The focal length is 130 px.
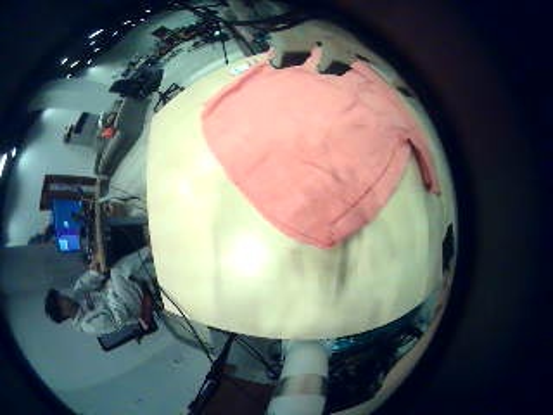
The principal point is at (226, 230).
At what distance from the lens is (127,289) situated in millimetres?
792

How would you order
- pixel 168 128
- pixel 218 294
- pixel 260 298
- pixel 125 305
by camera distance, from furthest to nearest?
pixel 125 305 → pixel 168 128 → pixel 218 294 → pixel 260 298

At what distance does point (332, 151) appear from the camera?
148 mm

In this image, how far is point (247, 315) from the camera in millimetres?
238

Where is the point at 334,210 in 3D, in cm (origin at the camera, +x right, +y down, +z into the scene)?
(16.3, -3.0, 15.8)

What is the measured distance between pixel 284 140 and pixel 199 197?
20.5cm

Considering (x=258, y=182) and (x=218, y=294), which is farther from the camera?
(x=218, y=294)

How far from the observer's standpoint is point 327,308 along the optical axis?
0.544 feet

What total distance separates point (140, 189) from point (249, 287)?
7.485 feet

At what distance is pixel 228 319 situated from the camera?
0.857 feet

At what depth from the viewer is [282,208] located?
20.0 centimetres

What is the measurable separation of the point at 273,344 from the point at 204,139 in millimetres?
669

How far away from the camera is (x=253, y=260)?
230mm

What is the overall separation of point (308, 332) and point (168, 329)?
224.6 cm

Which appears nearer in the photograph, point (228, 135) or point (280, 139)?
point (280, 139)

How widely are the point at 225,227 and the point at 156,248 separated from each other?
256 millimetres

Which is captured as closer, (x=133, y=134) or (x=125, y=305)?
(x=125, y=305)

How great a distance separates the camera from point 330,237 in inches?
6.20

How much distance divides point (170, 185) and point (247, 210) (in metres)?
0.23

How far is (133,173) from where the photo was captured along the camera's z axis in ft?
6.50

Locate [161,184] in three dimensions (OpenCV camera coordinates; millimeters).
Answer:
(-193, -137, 350)

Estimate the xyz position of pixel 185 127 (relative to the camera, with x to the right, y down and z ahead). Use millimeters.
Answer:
(-116, -297, 300)

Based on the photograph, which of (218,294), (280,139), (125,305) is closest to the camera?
(280,139)
